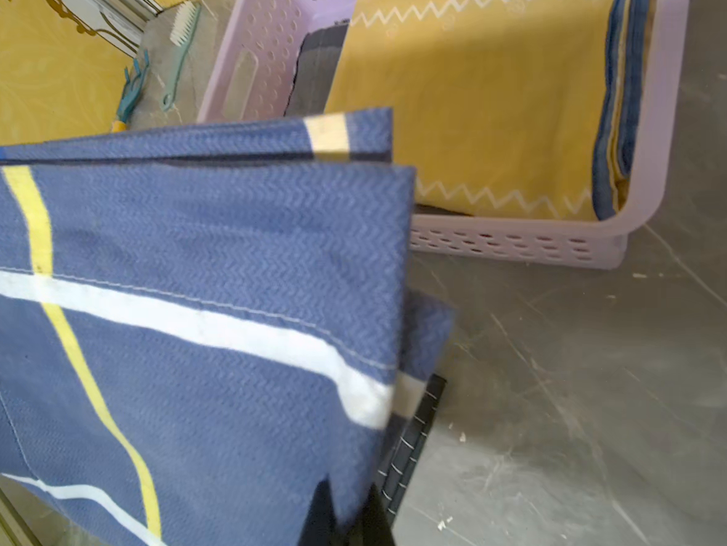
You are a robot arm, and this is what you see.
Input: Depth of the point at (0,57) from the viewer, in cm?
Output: Maybe 58.3 centimeters.
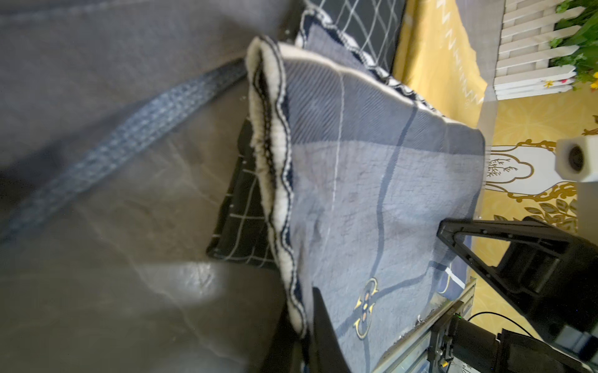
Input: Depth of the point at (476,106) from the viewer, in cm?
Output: Maybe 28.0 centimeters.
